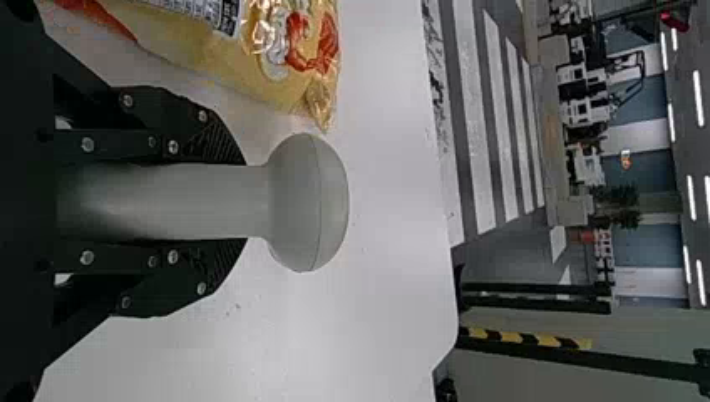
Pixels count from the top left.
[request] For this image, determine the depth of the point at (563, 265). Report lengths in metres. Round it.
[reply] 6.95 metres.
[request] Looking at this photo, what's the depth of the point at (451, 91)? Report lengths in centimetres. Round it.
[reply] 280 centimetres.
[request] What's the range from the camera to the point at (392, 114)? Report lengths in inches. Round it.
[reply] 18 inches.
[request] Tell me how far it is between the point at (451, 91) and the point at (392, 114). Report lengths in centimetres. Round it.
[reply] 254 centimetres.
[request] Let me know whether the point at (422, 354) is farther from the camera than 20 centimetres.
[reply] Yes.
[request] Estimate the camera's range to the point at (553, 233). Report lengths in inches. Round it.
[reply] 246 inches.
